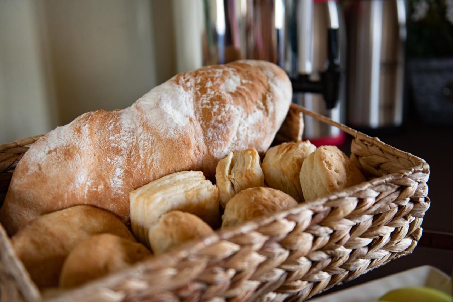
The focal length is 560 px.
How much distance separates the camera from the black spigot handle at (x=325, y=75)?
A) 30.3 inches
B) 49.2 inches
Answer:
A)
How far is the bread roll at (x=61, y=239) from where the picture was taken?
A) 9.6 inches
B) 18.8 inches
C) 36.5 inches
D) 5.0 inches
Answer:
B)
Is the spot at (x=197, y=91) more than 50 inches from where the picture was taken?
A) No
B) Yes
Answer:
A)
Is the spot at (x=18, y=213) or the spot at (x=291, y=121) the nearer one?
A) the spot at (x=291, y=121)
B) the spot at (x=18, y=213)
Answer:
B)
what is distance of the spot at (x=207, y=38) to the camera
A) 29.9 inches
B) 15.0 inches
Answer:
A)
